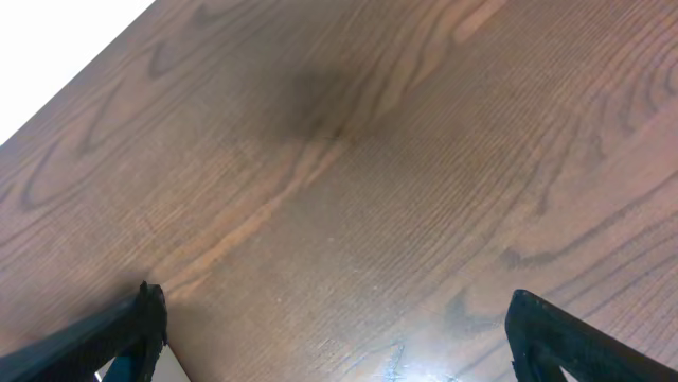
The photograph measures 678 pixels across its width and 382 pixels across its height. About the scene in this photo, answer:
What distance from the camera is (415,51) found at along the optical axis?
0.377 metres

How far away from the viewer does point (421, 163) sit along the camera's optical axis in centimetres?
35.2

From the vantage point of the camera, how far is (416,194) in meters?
0.347

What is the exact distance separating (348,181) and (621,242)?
0.255 metres

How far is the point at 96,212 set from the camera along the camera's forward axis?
1.381 ft

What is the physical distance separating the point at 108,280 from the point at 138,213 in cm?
8.4

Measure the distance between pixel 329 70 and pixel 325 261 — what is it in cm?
21.4

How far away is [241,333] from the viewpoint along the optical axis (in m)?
0.356

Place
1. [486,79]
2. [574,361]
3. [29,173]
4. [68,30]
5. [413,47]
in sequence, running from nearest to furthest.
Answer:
1. [574,361]
2. [486,79]
3. [413,47]
4. [68,30]
5. [29,173]

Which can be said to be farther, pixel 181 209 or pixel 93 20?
pixel 93 20

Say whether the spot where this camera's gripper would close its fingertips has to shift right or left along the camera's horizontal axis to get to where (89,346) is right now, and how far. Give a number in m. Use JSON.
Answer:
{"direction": "left", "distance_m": 0.049}

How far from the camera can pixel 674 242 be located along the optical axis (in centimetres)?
29.5

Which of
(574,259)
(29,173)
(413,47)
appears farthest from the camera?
(29,173)

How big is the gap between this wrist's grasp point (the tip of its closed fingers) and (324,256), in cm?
26.1

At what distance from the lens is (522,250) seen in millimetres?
317

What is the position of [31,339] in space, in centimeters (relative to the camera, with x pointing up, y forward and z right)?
(-17.7, 40.4, -36.1)

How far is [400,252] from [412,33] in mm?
240

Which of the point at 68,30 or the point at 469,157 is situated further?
the point at 68,30

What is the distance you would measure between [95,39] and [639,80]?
2.053 ft

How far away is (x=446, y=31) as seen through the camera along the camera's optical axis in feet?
1.229

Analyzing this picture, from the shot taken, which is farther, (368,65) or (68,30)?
(68,30)

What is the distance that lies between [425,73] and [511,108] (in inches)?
3.72

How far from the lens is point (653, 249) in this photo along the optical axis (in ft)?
0.973

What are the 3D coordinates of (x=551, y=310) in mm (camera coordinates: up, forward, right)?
(-28, 78, 49)

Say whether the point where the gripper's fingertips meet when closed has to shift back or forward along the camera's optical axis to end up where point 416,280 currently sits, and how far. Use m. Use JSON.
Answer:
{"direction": "forward", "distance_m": 0.237}

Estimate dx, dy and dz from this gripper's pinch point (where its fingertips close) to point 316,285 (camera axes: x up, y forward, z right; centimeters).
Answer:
(-6.3, 25.5, -2.0)

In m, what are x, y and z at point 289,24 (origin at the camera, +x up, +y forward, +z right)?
(0.200, 0.417, -0.056)
